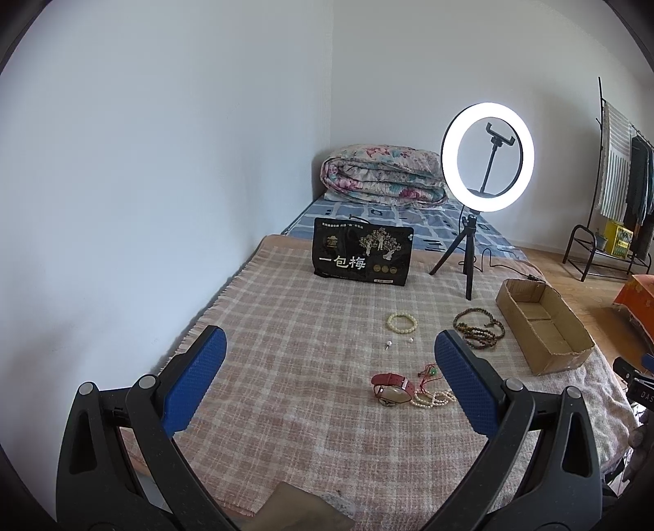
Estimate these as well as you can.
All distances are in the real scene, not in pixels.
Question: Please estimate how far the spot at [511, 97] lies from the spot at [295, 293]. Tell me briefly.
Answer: About 2044 mm.

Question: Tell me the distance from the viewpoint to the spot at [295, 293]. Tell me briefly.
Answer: About 557 mm.

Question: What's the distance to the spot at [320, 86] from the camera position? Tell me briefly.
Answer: Roughly 1206 mm.

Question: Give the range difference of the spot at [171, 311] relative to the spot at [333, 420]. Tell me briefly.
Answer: The spot at [171, 311] is 99 mm farther back.

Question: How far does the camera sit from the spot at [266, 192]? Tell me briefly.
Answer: I'd say 774 mm.

